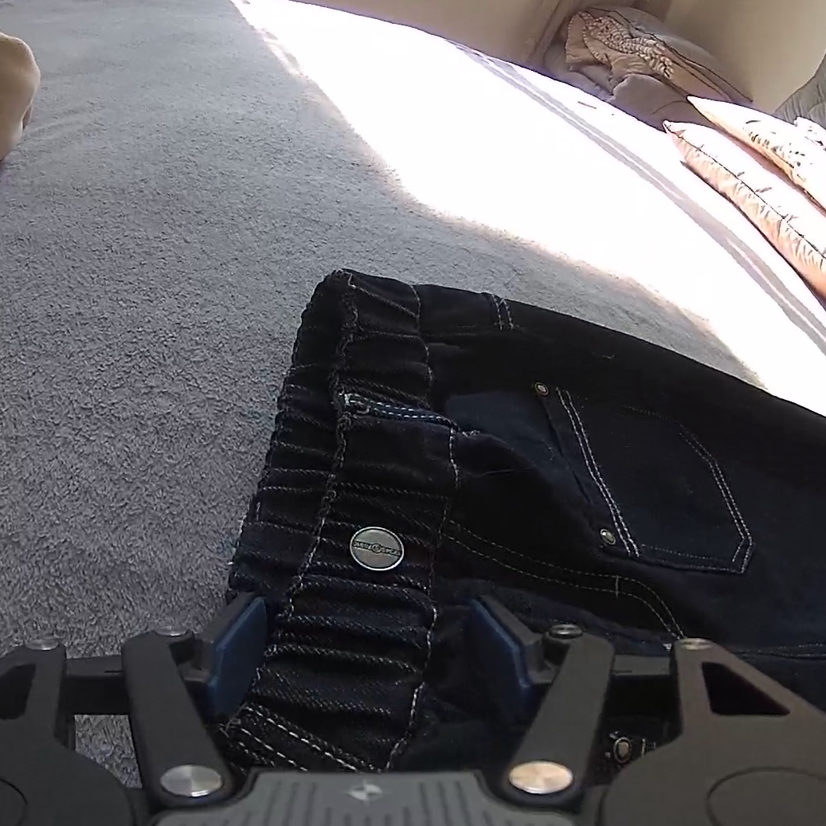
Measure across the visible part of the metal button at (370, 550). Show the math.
True size ~ 1.6 cm
Edge pixels: (350, 550), (403, 550)
Apparent size = 403 - 350 = 53 px
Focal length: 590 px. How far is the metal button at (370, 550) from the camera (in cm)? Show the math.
Depth = focal length * true size / apparent size = 590 * 1.6 / 53 = 17.8 cm
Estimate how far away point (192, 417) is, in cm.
21.2
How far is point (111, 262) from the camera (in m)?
0.259
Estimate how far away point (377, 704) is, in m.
0.137
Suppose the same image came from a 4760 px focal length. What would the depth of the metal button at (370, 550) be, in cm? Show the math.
Depth = focal length * true size / apparent size = 4760 * 1.6 / 53 = 143.7 cm
